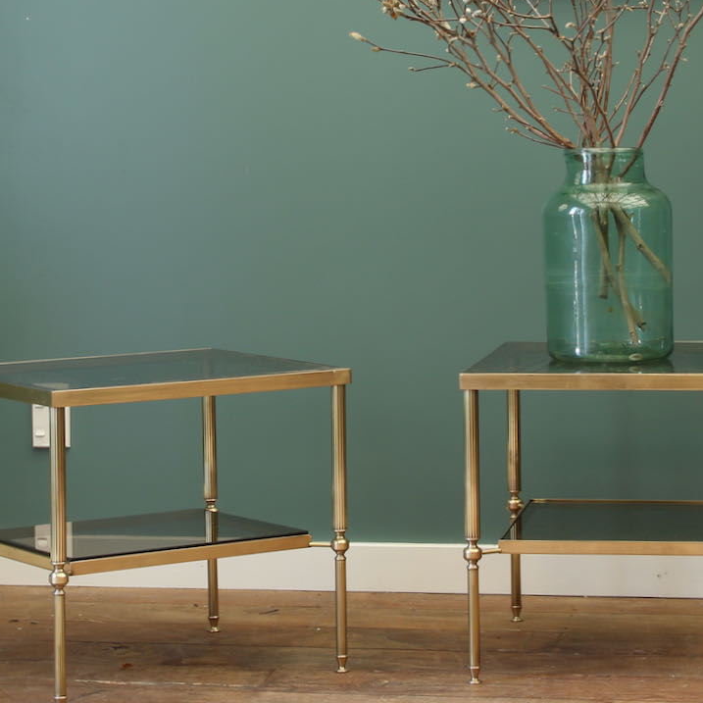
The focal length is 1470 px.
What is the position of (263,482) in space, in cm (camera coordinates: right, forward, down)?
(-19, 313, 28)

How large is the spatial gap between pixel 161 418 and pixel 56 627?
0.87m

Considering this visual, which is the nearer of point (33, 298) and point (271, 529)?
point (271, 529)

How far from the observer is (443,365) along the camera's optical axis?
10.1ft

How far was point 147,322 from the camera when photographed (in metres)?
3.14

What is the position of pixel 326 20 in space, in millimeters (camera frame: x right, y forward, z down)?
(-53, 3024, -689)

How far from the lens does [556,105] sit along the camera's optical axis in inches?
117

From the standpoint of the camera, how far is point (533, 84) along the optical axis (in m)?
2.96

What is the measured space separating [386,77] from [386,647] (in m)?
1.15

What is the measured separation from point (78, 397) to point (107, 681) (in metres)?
0.56

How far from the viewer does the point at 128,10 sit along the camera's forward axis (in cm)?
307

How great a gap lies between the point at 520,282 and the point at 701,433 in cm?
47

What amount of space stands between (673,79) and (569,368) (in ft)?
2.59

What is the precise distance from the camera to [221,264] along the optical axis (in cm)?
311

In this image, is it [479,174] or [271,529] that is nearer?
[271,529]

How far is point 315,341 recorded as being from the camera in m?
3.10

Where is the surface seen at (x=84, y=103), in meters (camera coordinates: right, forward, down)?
(-0.57, 3.11, -0.53)

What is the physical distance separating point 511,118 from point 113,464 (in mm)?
1172

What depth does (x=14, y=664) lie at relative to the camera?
265 centimetres

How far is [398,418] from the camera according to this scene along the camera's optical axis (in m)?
3.08
